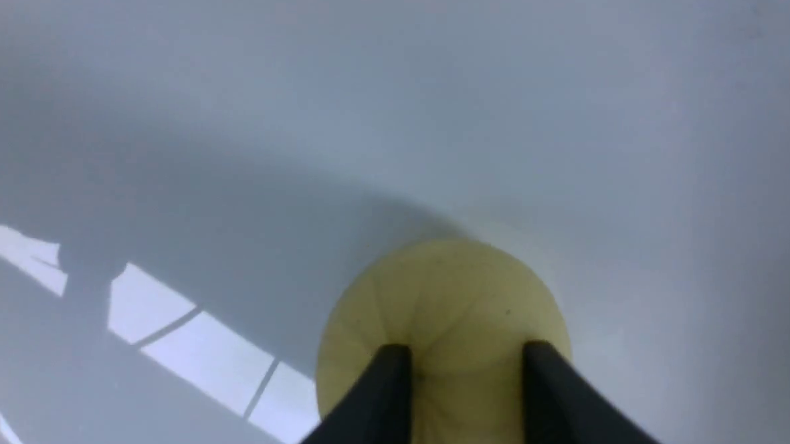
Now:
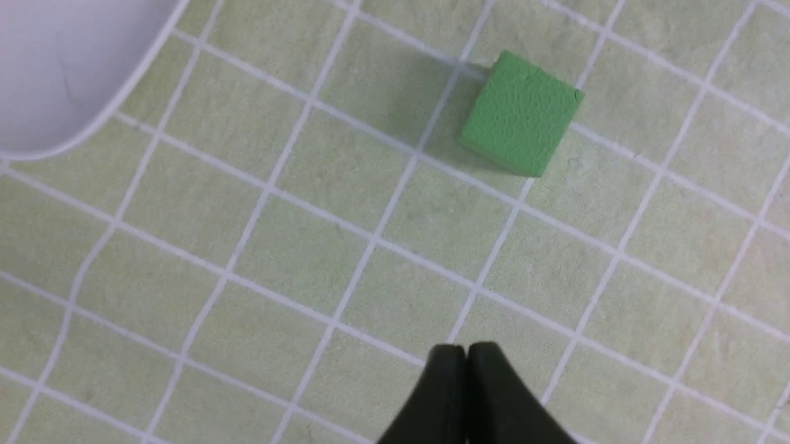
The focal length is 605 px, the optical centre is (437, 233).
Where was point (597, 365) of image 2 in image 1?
out of view
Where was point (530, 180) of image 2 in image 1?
out of view
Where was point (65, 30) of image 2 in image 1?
out of view
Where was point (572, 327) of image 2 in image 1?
out of view
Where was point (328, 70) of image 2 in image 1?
out of view
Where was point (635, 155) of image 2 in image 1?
out of view
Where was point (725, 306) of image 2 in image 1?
out of view
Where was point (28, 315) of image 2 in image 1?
out of view
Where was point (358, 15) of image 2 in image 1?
out of view
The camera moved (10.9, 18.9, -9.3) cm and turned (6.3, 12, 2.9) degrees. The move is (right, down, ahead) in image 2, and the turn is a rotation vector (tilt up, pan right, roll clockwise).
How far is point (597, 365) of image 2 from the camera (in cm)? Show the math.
Same point in image 1: out of view, so can't triangulate
Estimated depth: about 26.9 cm
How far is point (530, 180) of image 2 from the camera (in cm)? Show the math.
Same point in image 1: out of view, so can't triangulate
Estimated depth: about 26.2 cm
